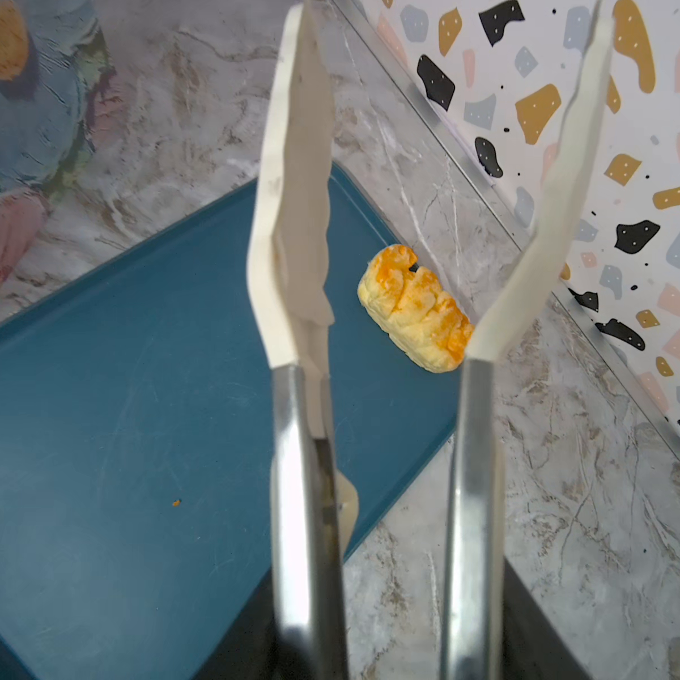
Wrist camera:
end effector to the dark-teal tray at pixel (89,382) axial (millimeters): 160
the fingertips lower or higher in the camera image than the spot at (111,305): lower
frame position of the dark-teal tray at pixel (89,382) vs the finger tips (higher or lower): higher
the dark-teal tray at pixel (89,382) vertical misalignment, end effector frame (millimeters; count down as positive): 57
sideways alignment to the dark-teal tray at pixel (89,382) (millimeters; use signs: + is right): -212
